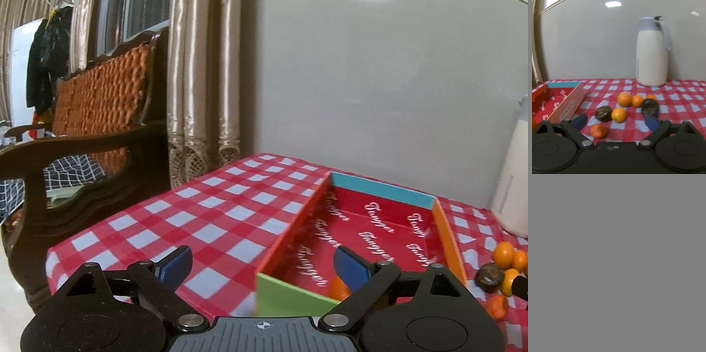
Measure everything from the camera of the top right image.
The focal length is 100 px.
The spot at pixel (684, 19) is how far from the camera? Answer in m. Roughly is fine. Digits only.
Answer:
0.33
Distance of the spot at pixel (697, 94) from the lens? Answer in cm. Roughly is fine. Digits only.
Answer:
28
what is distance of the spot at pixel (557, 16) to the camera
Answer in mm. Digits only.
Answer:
418
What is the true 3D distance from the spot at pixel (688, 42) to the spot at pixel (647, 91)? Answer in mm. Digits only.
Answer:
350
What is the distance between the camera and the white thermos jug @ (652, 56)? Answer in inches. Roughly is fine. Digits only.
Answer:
12
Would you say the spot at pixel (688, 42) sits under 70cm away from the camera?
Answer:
Yes.
